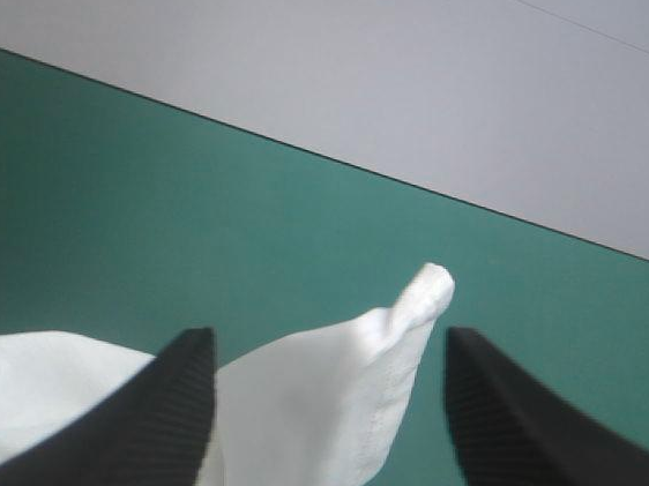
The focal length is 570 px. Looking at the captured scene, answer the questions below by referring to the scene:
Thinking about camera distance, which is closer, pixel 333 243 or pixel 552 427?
pixel 552 427

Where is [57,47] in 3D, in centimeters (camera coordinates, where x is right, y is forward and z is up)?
(-17.1, 36.2, 12.5)

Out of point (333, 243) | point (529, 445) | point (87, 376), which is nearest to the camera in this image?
point (529, 445)

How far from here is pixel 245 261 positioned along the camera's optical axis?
332 millimetres

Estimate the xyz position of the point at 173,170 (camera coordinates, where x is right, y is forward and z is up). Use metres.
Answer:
(-0.092, 0.345, 0.044)

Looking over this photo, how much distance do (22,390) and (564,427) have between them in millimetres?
239

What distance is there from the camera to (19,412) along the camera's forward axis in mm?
247

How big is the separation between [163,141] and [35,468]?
30.2 cm

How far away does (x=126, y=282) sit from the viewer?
0.996 feet

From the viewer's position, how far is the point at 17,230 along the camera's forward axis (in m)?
0.298

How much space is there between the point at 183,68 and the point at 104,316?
7.21 inches

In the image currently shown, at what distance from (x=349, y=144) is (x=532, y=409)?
0.327 metres

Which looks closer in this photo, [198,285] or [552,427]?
[552,427]

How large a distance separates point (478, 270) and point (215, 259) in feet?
0.572

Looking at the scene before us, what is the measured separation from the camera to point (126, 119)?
0.352 meters

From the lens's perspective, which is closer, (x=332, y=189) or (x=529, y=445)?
(x=529, y=445)

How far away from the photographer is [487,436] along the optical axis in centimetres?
9.6

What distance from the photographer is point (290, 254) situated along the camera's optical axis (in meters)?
0.343

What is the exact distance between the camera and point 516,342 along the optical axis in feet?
1.195

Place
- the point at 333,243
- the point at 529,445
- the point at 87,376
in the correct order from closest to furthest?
the point at 529,445
the point at 87,376
the point at 333,243

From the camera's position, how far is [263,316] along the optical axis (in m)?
0.320

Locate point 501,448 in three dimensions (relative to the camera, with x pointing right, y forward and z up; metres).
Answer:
(0.027, 0.090, -0.032)

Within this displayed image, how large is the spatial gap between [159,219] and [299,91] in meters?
0.148
